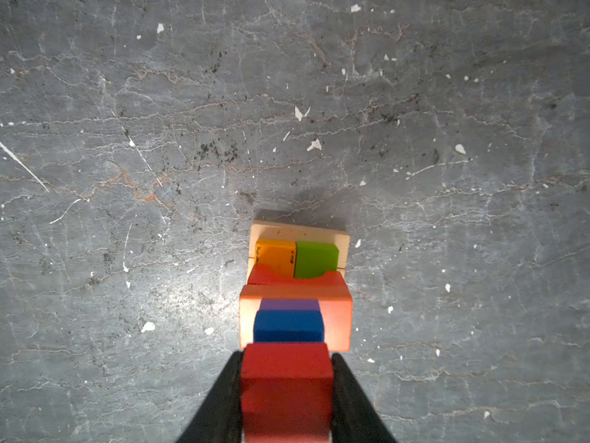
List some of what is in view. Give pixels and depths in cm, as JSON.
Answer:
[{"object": "red cube", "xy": [285, 379], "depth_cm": 7.9}, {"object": "orange bar", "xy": [274, 254], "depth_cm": 17.2}]

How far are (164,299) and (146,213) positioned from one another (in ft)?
0.226

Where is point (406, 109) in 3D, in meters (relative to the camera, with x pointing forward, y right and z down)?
(0.187, 0.082, -0.078)

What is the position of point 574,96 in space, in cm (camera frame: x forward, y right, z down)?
(19.1, 20.6, -8.6)

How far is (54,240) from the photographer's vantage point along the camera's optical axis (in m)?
0.193

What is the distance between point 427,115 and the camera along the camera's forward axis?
0.188m

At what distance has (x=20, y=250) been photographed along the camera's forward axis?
19.4cm

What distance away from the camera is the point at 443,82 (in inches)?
7.28

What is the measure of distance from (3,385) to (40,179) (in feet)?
0.601

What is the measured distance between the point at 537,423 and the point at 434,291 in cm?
16.4

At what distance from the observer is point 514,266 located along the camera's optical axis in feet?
0.693

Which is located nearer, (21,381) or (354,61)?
(354,61)

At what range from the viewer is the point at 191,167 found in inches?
7.39

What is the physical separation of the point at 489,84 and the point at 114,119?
0.277 m

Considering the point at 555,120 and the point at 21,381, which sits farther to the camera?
the point at 21,381

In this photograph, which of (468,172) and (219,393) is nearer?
(219,393)

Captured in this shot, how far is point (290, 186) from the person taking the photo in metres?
0.193

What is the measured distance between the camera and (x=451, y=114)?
189 mm
